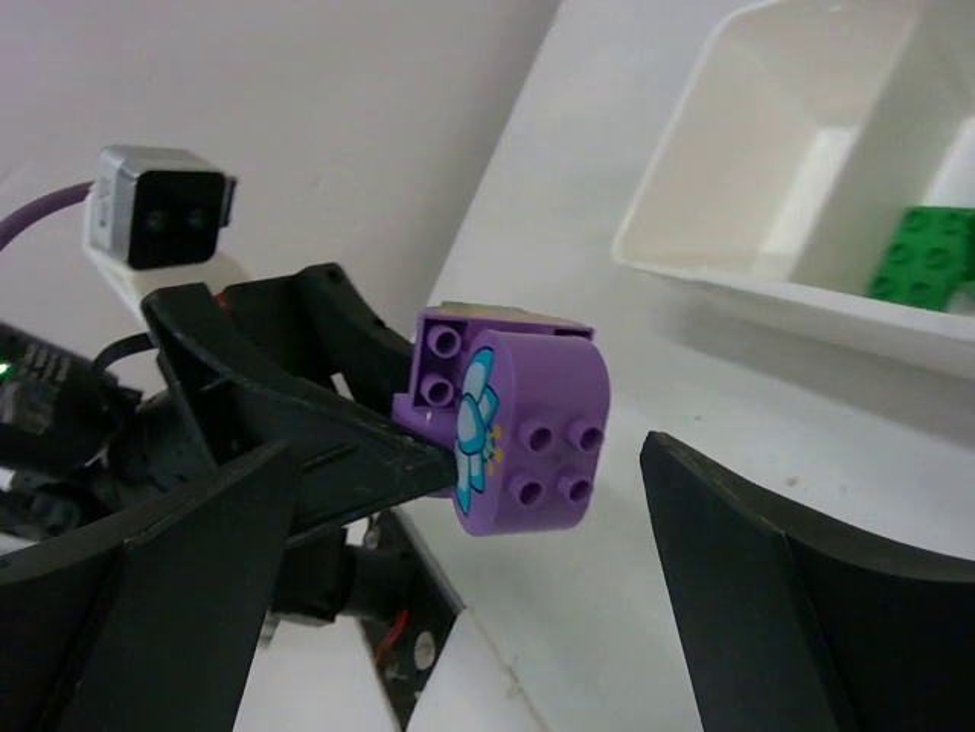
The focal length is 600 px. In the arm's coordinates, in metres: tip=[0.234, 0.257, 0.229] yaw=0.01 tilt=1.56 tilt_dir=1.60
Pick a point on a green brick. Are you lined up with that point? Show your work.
Green brick: at (930, 258)
Spot straight below the gripper: (557, 482)
Gap right in the picture ≈ 0.083 m
Gap up in the picture ≈ 0.120 m
Picture right, in the arm's axes = (cos(yaw), sin(yaw)) = (cos(0.01), sin(0.01)) = (1.000, 0.010)
Picture up, in the arm's axes = (-sin(yaw), cos(yaw)) = (-0.010, 1.000)
Move = gap right * picture right + gap up * picture up = 0.083 * (1.000, 0.010) + 0.120 * (-0.010, 1.000) = (0.082, 0.121) m
Goal = tip + move = (0.234, 0.257) + (0.082, 0.121) = (0.316, 0.378) m
Distance to move = sqrt(0.082^2 + 0.121^2) = 0.146 m
Lined up (within 0.02 m)? 0.146 >= 0.02, so no
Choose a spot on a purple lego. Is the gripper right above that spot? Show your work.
Purple lego: at (509, 385)
Spot straight below the gripper: (557, 482)
Gap right in the picture ≈ 0.006 m (measured parallel to the ground, though from here the point appears left of the landing spot)
Gap up in the picture ≈ 0.019 m
Picture right, in the arm's axes = (cos(yaw), sin(yaw)) = (cos(0.01), sin(0.01)) = (1.000, 0.010)
Picture up, in the arm's axes = (-sin(yaw), cos(yaw)) = (-0.010, 1.000)
Move = gap right * picture right + gap up * picture up = 0.006 * (1.000, 0.010) + 0.019 * (-0.010, 1.000) = (0.006, 0.019) m
Goal = tip + move = (0.234, 0.257) + (0.006, 0.019) = (0.240, 0.276) m
Distance to move = sqrt(0.006^2 + 0.019^2) = 0.01992 m
Lined up (within 0.02 m)? 0.01992 < 0.02, so yes
